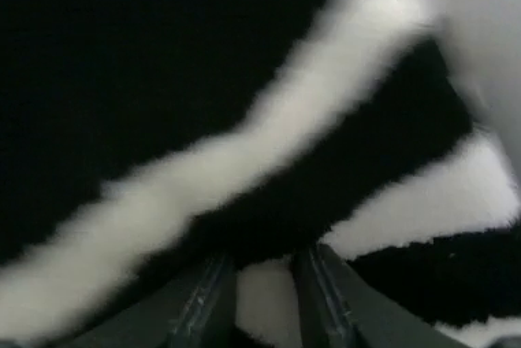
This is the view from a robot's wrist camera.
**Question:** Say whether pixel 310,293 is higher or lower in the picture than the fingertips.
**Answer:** lower

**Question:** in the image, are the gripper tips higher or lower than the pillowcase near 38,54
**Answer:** lower

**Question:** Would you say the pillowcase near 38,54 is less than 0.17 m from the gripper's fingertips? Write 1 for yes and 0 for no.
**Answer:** 1

